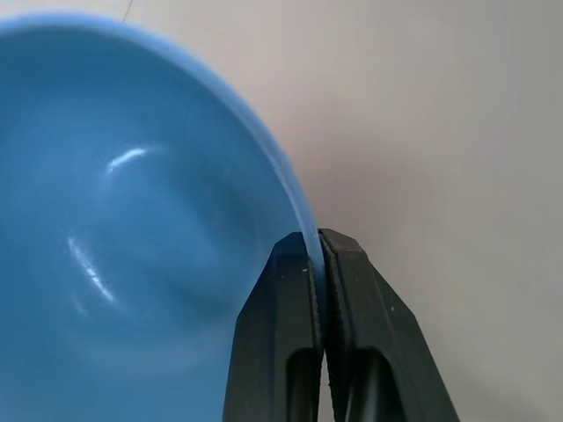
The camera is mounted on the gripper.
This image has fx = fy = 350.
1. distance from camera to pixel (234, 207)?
Pixel (234, 207) sits about 0.120m away.
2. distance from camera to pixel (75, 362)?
Pixel (75, 362) sits about 0.128m away.
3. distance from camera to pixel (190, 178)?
Pixel (190, 178) sits about 0.122m away.
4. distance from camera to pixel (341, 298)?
Pixel (341, 298) sits about 0.066m away.
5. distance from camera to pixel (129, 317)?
Pixel (129, 317) sits about 0.131m away.
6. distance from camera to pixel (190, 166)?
Pixel (190, 166) sits about 0.121m away.
